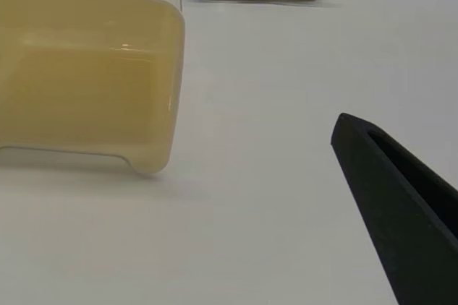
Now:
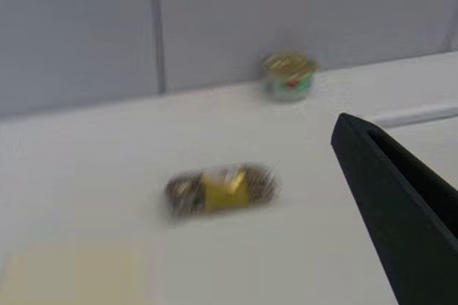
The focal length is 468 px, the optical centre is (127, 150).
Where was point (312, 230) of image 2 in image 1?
[362, 26]
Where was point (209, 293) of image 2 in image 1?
[234, 54]
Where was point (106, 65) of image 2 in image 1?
out of view
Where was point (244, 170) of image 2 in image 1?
out of view
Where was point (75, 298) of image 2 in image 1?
out of view
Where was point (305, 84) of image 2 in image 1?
out of view
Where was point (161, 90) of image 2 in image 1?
out of view
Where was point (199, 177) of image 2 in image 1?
out of view
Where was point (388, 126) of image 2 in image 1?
out of view
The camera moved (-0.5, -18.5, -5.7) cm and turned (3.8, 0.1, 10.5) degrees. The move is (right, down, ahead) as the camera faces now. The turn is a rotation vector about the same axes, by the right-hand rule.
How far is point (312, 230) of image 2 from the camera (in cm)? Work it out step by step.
In image 1: (362, 26)
Lens distortion: small
Without the rotation = (362, 26) rotated by (-3.8, -0.1, -10.5) degrees = (334, 19)
Shift in y = 19 − 230 = -211 px
Pixels from centre = 19 − 150 = -131 px
Depth = (focal length × move down − pixels from centre × move ahead) / shift = (468 × (-18.5) − (-131) × (-5.7)) / (-211) = (-8658 − 746.7) / (-211) = -9404.7 / (-211) = 44.6 cm
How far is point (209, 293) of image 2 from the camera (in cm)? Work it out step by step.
In image 1: (234, 54)
Lens distortion: small
Without the rotation = (234, 54) rotated by (-3.8, -0.1, -10.5) degrees = (216, 68)
Shift in y = 68 − 293 = -225 px
Pixels from centre = 68 − 150 = -82 px
Depth = (focal length × move down − pixels from centre × move ahead) / shift = (468 × (-18.5) − (-82) × (-5.7)) / (-225) = (-8658 − 467.4) / (-225) = -9125.4 / (-225) = 40.6 cm
